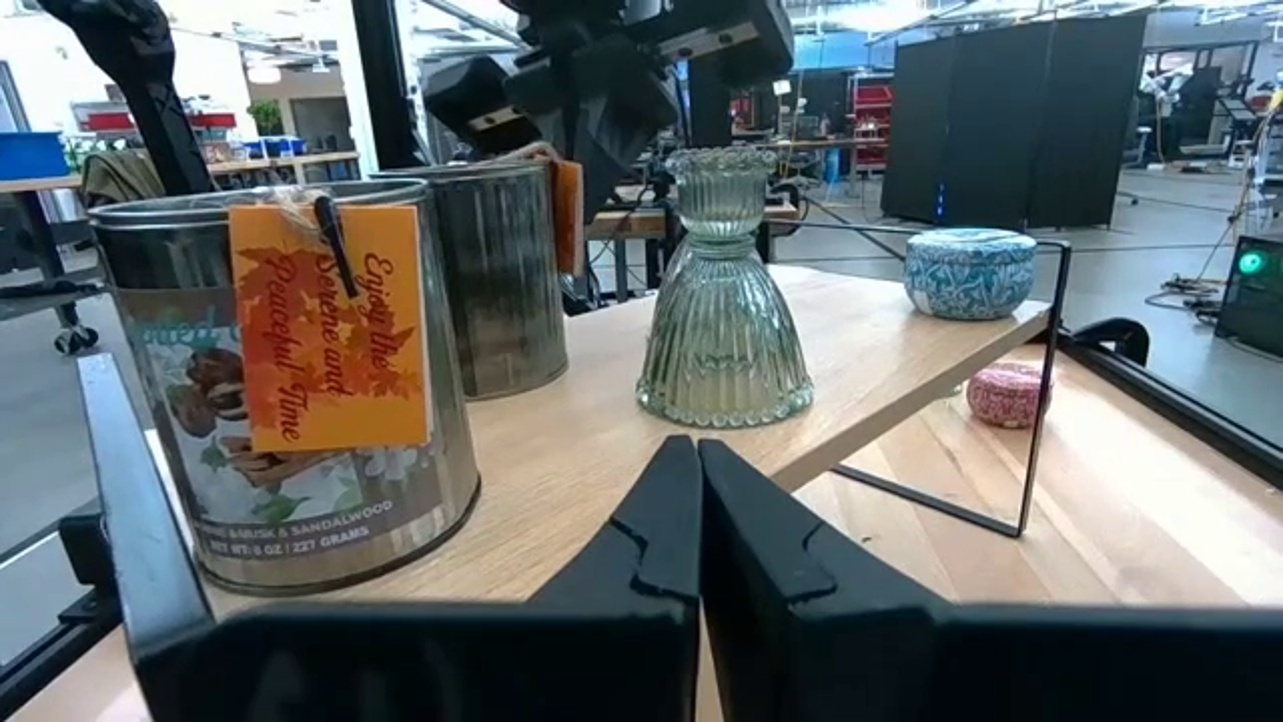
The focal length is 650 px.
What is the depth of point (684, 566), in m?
0.065
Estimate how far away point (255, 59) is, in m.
3.511
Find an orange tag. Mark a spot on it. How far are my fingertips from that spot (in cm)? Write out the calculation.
Where the fingertips would meet: pixel (702, 473), depth ≈ 10.9 cm
Orange tag: pixel (331, 347), depth ≈ 13.0 cm
Ahead = object depth - fingertip depth = 13.0 - 10.9 = 2.1 cm
Right of the fingertips ≈ -7.2 cm
Down from the fingertips ≈ -2.1 cm
Total distance = sqrt(ahead^2 + right^2 + down^2) = sqrt(2.1^2 + (-7.2)^2 + (-2.1)^2) = 7.8 cm
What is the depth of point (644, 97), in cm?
31.8
